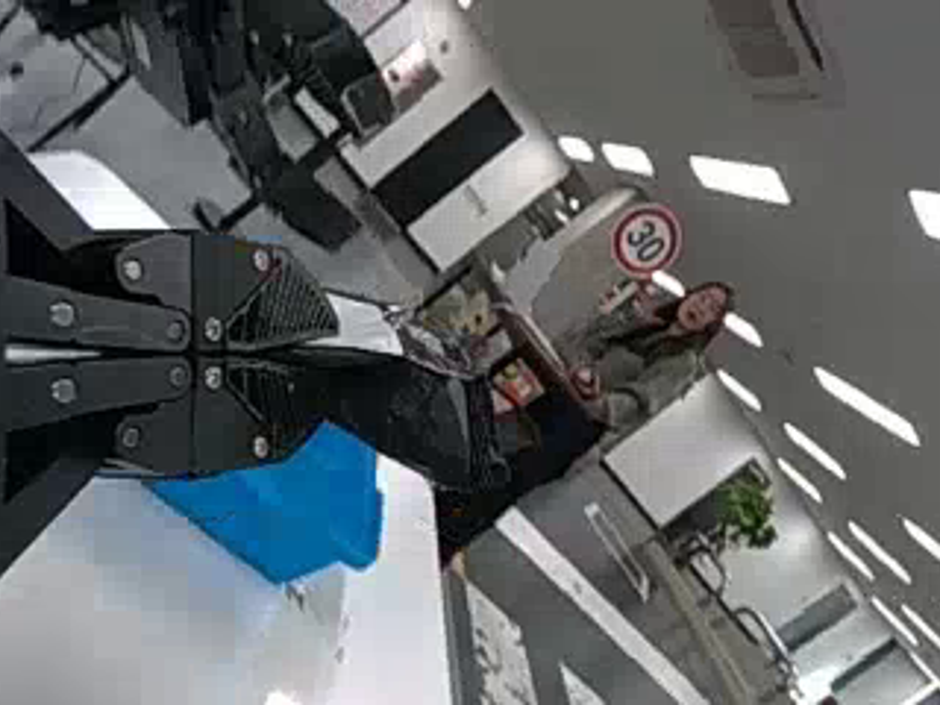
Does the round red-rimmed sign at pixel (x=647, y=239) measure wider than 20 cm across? yes
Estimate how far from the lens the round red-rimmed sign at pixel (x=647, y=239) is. Measured from the camera, the round red-rimmed sign at pixel (x=647, y=239) is 409.4 cm away.
